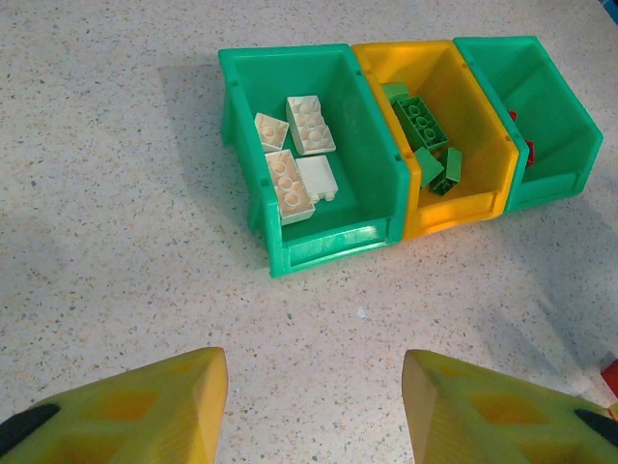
[request] Please determine how far apart point x=360, y=92 and point x=203, y=309 are. Report lengths in meters. No need to be exact. Number only.
[reply] 0.22
[request] Estimate the real-world distance between point x=70, y=193 and point x=547, y=14. Report lengths in meters. No need to be exact. Number only.
[reply] 0.73
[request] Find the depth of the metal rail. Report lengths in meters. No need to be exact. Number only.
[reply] Not in the image.
